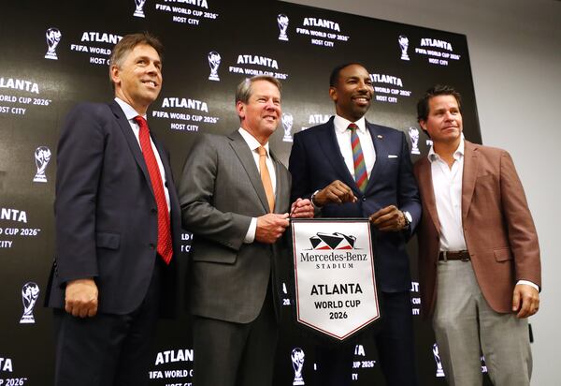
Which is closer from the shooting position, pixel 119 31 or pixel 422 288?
pixel 422 288

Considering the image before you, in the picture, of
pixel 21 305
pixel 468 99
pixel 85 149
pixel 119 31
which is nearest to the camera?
pixel 85 149

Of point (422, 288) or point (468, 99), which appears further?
point (468, 99)

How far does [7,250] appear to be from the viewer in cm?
286

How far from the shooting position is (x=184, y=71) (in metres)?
3.47

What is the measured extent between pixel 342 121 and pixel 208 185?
0.86 metres

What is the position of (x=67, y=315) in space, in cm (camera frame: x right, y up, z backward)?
(-75, -43, -157)

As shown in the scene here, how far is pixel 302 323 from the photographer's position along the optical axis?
1.85 metres

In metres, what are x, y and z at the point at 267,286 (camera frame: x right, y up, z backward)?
(-0.05, -0.41, -1.95)

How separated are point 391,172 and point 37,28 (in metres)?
2.69

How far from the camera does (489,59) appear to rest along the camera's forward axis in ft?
15.1

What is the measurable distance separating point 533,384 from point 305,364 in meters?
2.24

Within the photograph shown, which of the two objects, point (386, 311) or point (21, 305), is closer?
point (386, 311)

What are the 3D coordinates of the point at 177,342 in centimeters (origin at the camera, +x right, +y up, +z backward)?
(-70, -101, -304)

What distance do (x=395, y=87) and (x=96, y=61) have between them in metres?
2.52

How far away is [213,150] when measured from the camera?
206cm

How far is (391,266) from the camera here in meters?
2.12

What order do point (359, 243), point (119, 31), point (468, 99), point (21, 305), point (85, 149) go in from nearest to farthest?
1. point (85, 149)
2. point (359, 243)
3. point (21, 305)
4. point (119, 31)
5. point (468, 99)

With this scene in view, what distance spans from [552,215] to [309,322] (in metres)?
3.57

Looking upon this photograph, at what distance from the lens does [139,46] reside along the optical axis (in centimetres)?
203

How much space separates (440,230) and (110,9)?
2856mm

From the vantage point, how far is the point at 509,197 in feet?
7.23

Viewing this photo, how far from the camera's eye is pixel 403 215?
2125mm
